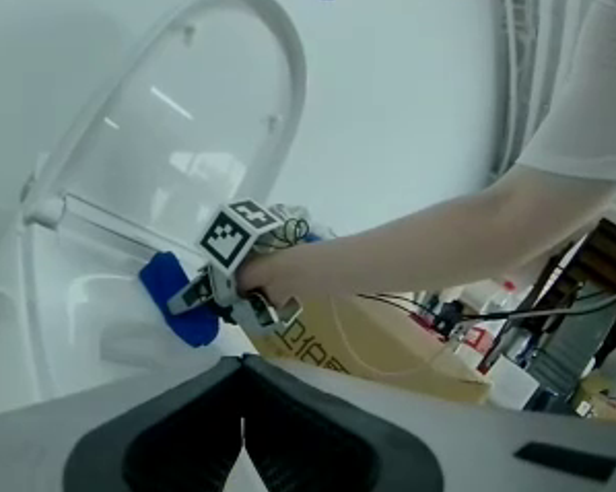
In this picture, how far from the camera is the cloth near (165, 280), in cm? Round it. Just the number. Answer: 42
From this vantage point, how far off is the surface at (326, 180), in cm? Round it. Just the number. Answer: 118
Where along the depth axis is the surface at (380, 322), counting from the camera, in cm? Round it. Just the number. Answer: 79
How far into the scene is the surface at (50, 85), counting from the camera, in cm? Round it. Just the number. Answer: 40
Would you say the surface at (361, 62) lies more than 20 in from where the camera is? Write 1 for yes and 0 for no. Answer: 1
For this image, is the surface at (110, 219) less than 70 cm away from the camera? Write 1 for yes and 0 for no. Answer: 1
